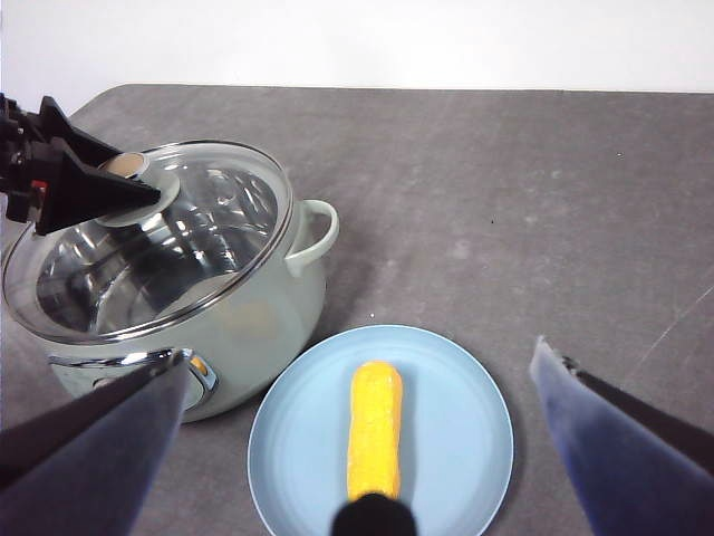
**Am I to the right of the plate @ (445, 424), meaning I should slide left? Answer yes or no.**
No.

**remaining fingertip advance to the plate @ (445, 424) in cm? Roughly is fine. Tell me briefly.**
21 centimeters more.

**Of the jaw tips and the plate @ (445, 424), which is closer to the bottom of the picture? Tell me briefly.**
The plate @ (445, 424) is nearer the bottom of the picture than the jaw tips.

